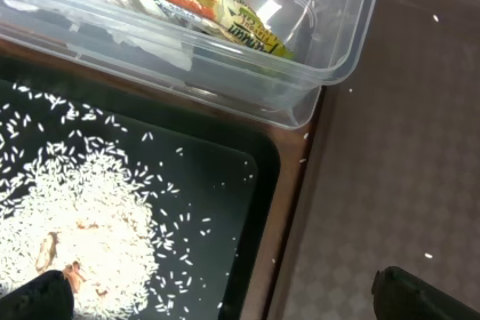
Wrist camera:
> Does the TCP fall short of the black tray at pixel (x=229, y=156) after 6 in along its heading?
Yes.
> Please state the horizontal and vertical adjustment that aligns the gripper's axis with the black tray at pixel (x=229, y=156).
Right: 0.3 in, then down: 2.5 in.
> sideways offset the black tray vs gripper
Right: 0.3 in.
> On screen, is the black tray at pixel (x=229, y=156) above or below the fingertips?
Above.
